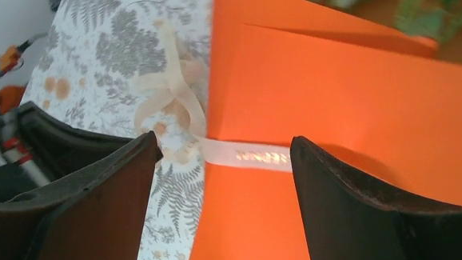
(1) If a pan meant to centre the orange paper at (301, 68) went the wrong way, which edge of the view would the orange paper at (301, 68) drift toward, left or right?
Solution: right
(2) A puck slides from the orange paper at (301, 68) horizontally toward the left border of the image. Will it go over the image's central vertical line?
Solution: yes
